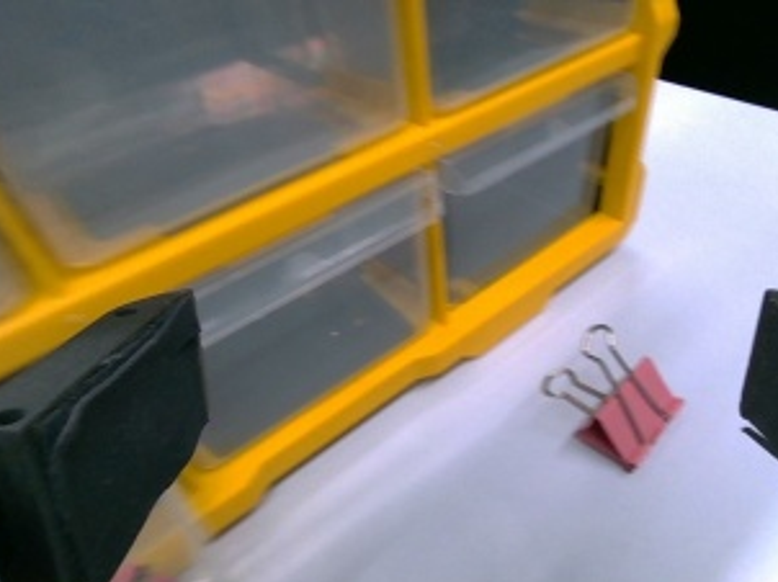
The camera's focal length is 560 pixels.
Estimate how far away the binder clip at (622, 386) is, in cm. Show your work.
Real size ≈ 4.5 cm
Opposite edges: (578, 437), (648, 358)
Apparent size = sqrt((648 - 578)^2 + (437 - 358)^2) = 106 px
Depth = focal length * real size / apparent size = 560 * 4.5 / 106 = 23.8 cm
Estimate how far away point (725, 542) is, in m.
0.201
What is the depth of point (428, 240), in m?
0.223
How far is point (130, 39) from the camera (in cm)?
12.6
